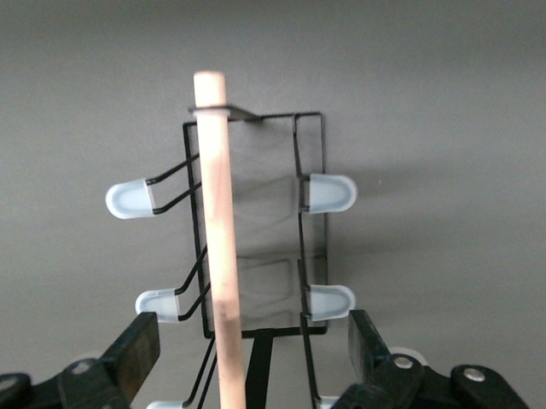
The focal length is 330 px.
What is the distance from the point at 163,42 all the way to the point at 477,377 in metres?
0.33

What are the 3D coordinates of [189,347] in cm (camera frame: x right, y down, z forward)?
(-9.5, 15.5, 36.5)

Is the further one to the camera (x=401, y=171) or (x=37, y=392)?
(x=401, y=171)

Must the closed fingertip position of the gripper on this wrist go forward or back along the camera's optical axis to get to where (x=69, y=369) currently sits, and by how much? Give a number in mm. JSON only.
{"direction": "back", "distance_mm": 59}

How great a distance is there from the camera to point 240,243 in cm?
33.9

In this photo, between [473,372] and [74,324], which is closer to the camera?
[473,372]

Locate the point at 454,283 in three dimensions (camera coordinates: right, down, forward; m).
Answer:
(0.185, 0.078, 0.340)

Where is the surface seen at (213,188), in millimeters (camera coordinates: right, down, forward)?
(-28, -9, 148)

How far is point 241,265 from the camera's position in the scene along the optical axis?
34.4 cm

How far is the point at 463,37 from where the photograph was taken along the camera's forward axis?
0.29 metres

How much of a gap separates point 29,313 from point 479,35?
0.54 m

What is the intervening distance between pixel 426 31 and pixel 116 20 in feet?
0.93

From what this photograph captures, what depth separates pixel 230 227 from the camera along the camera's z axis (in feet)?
0.51

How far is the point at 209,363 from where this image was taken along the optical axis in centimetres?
36.7

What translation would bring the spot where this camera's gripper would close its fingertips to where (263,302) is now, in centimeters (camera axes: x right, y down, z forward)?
(-0.3, 3.8, 18.7)

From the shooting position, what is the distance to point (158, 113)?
31.6 centimetres

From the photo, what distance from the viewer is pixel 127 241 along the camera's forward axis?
0.34 metres

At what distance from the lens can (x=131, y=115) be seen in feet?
1.04

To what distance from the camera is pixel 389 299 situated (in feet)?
1.14

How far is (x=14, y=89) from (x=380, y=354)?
0.39 m

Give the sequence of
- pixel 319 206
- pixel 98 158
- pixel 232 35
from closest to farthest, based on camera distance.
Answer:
pixel 319 206, pixel 232 35, pixel 98 158

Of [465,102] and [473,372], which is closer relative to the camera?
[473,372]

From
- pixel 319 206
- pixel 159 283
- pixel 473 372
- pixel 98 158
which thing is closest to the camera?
pixel 473 372

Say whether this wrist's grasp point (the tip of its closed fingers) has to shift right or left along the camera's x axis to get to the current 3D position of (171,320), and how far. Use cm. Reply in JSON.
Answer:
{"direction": "left", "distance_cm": 4.8}

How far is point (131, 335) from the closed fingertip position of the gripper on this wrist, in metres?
0.06

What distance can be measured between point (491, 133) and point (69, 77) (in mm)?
404

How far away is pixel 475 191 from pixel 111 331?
0.41m
